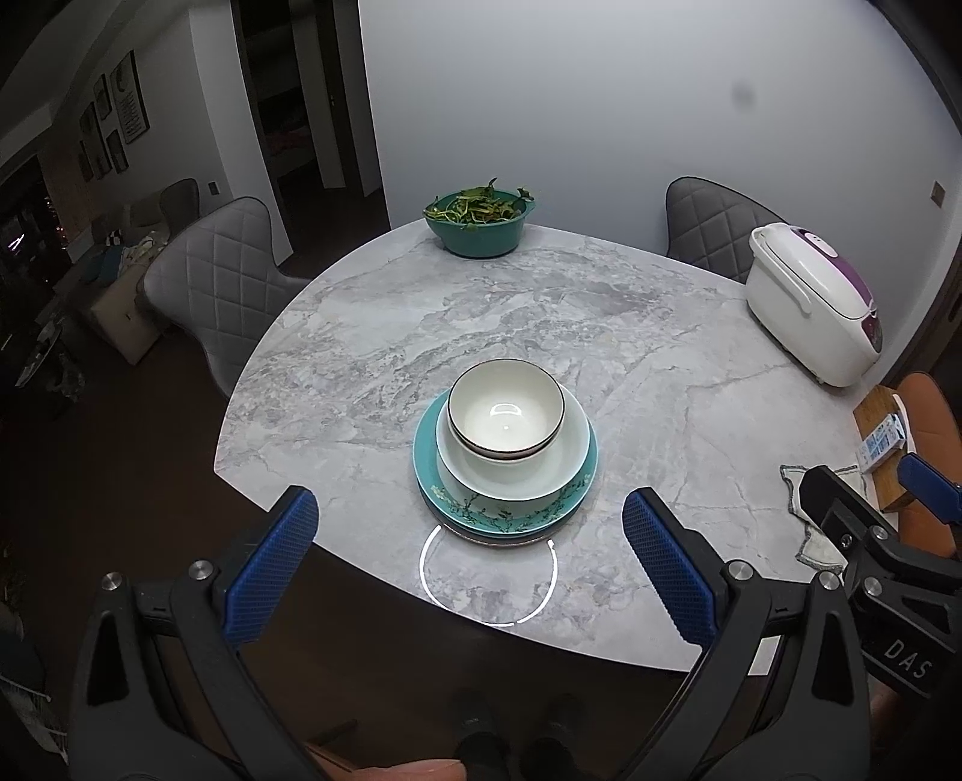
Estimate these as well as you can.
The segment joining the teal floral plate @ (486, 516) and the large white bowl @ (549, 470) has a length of 78 mm.
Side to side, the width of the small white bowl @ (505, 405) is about 111 mm.
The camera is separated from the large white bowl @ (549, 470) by 332 mm.
